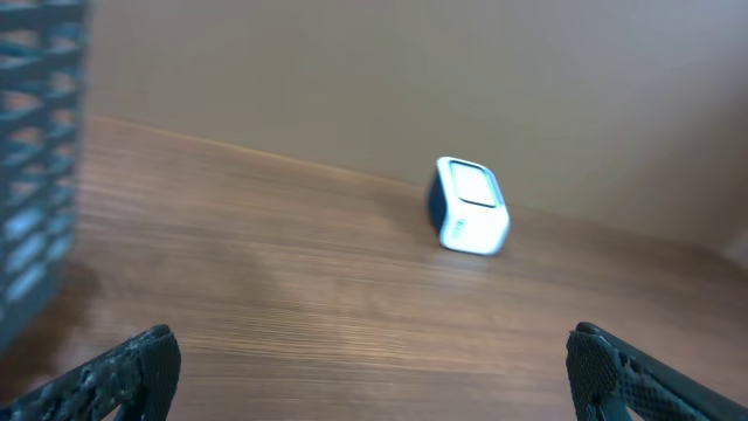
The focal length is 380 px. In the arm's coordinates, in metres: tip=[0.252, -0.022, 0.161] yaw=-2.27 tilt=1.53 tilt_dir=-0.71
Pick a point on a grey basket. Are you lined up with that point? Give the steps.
Grey basket: at (42, 25)
Going straight down, the gripper lands: below the picture
Error right in the picture ≈ -0.168 m
Error up in the picture ≈ 0.129 m
Picture right, in the arm's axes = (cos(yaw), sin(yaw)) = (cos(-2.27), sin(-2.27)) = (-0.644, -0.765)
Picture up, in the arm's axes = (-sin(yaw), cos(yaw)) = (0.765, -0.644)
Move = error right × picture right + error up × picture up = -0.168 × (-0.644, -0.765) + 0.129 × (0.765, -0.644) = (0.207, 0.045) m
Target = tip + move = (0.252, -0.022) + (0.207, 0.045) = (0.459, 0.023) m
Distance to move = √(0.207² + 0.045²) = 0.212 m
Lined up (within 0.02 m)? 0.212 ≥ 0.02, so no
